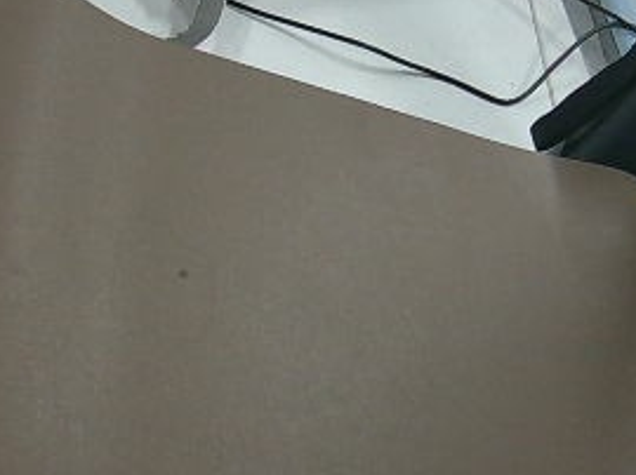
Camera distance of the spot at pixel (10, 412), in centimeters? Digits only.
33.6
From the camera's viewpoint, is the spot at pixel (243, 5) closer in than the spot at pixel (76, 269)? Return a boolean.
False
Camera distance of the spot at pixel (180, 379), in centimeters? Digits only.
36.9
does the spot at pixel (425, 375) exceed 60 centimetres in distance from the camera
Return a boolean.
False
Work out whether the spot at pixel (444, 304) or the spot at pixel (535, 184) is the more distant one.
spot at pixel (535, 184)
Give an estimate of the distance between the spot at pixel (10, 412) and the spot at pixel (444, 304). In centimeters, please. Digits only.
18.1
